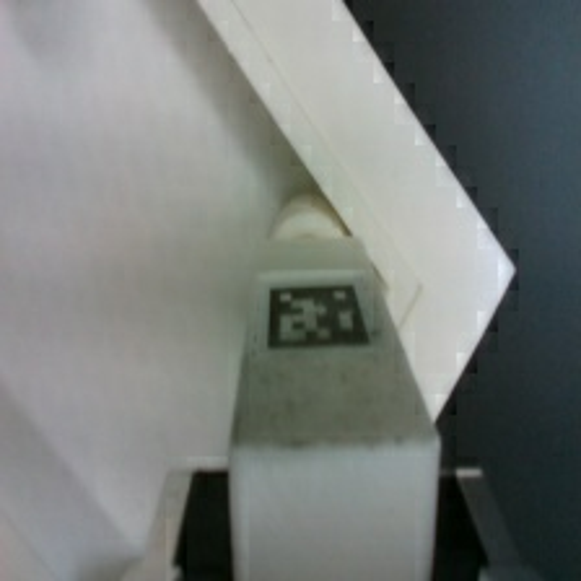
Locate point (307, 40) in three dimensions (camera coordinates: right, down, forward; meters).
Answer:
(0.004, -0.041, 0.120)

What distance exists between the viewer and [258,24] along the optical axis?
0.395 feet

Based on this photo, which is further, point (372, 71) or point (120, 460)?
point (120, 460)

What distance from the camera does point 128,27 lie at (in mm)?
148

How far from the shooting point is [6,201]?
0.526 ft

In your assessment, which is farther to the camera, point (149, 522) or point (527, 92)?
point (149, 522)

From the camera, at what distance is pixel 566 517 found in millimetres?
168

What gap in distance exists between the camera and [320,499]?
0.198ft

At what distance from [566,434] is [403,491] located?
13.8 cm

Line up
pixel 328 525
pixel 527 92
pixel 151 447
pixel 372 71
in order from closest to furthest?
pixel 328 525, pixel 372 71, pixel 527 92, pixel 151 447

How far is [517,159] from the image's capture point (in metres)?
0.149

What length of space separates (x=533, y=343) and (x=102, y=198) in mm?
168

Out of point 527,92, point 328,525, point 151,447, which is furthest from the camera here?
point 151,447

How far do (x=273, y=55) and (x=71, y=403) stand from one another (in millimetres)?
120

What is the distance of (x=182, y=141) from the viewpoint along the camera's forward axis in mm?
153

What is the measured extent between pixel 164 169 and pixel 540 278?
14.3 centimetres

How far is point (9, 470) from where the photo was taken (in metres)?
0.178

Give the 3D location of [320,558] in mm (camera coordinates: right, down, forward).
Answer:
(4, 23, 62)

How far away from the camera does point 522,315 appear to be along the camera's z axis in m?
0.157

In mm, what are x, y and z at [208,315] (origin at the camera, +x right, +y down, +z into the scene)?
(-34, 7, 163)

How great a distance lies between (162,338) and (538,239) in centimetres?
14.6
